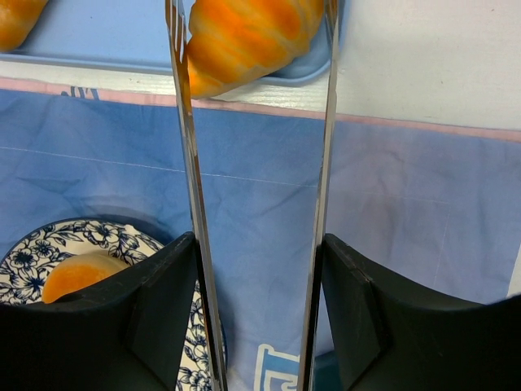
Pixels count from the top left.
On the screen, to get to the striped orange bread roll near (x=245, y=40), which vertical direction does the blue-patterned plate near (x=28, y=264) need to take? up
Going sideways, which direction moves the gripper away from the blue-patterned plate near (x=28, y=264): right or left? right
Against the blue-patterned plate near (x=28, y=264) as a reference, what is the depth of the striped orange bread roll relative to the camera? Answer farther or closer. closer
